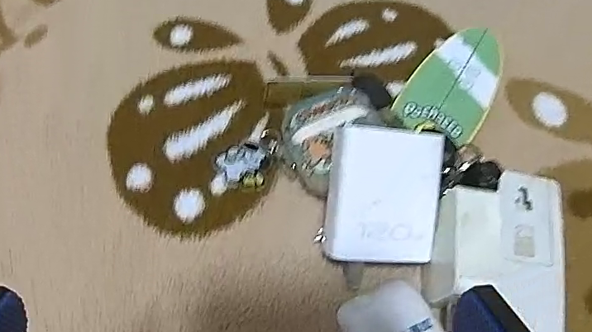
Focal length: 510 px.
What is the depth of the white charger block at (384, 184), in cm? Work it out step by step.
Real span ~ 6.5 cm
Edge pixels: (375, 265), (391, 128)
Span in pixels = sqrt((391 - 375)**2 + (265 - 128)**2) = 138 px
Depth = focal length * real span / span in pixels = 510 * 6.5 / 138 = 24.0 cm
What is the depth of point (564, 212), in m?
0.251
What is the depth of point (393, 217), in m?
0.231
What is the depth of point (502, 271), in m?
0.223
